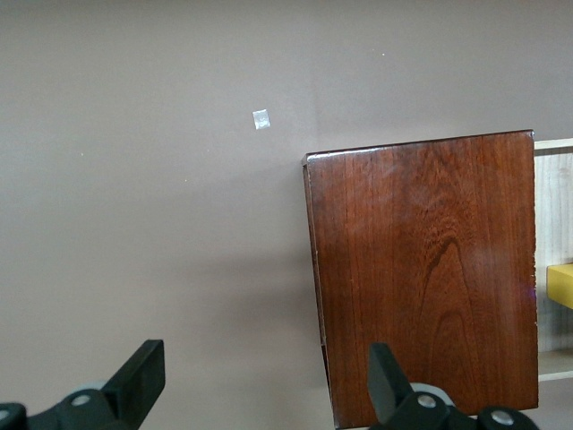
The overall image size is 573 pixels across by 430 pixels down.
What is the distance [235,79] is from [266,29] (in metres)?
0.10

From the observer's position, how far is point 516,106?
1.921ft

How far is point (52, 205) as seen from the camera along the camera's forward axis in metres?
0.60

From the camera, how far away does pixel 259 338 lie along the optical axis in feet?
2.07

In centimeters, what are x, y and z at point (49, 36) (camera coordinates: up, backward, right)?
(29.9, -56.5, -39.3)

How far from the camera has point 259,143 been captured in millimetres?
589

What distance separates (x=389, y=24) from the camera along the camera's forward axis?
22.30 inches

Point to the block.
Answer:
(562,284)

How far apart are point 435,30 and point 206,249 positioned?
0.53 metres

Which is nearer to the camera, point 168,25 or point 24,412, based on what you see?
point 24,412

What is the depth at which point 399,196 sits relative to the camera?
15.48 inches

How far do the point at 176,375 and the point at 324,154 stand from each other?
0.51 m

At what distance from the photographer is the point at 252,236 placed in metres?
0.61

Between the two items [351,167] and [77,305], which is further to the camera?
[77,305]

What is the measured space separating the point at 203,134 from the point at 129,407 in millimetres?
517

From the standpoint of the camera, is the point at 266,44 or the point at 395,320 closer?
the point at 395,320

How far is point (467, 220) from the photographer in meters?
0.40

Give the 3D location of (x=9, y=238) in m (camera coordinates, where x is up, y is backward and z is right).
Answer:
(-0.035, -0.607, -0.494)
